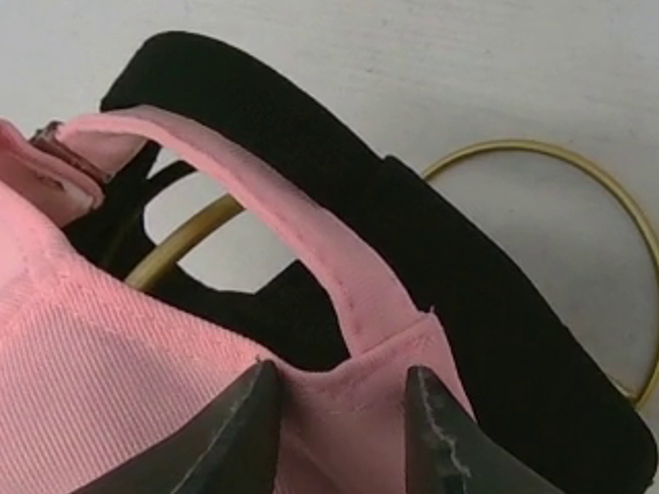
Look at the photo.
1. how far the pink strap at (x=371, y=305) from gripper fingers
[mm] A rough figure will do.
15 mm
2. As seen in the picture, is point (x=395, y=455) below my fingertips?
yes
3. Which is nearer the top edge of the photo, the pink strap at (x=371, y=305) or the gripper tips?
the pink strap at (x=371, y=305)
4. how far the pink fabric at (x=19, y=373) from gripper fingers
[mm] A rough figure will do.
60 mm
